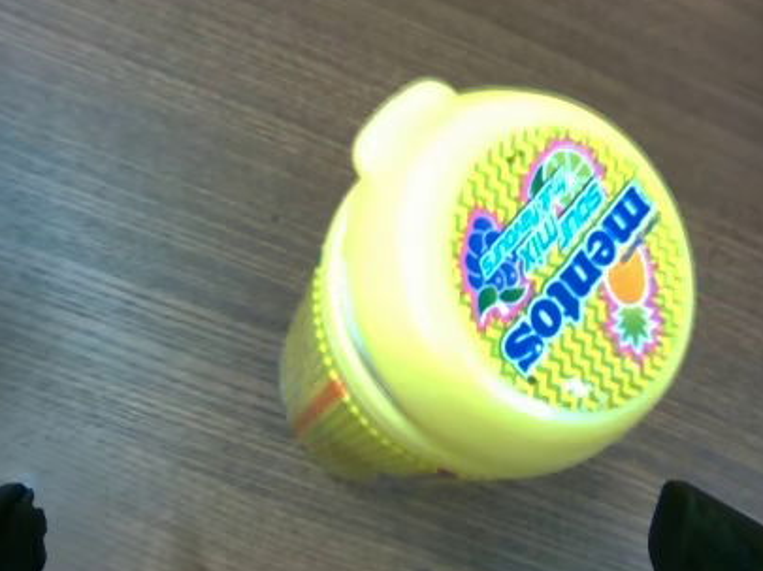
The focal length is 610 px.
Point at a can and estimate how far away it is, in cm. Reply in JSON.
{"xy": [490, 328], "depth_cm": 7.4}
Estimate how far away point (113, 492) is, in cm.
15.2
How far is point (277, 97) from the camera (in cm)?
19.8
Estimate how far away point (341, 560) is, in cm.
15.7
